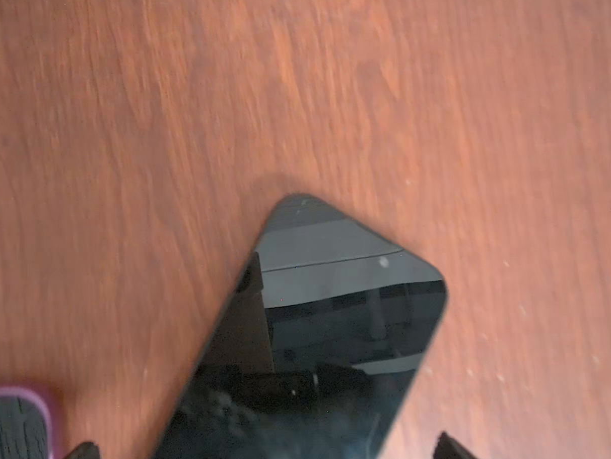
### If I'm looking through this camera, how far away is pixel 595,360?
15.8 centimetres

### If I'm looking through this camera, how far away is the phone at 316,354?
12.8 centimetres

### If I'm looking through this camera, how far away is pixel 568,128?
17.0 centimetres

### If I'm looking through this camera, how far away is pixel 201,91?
13.7 centimetres

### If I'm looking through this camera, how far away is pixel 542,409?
15.0 centimetres

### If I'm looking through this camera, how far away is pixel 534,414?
14.9 centimetres

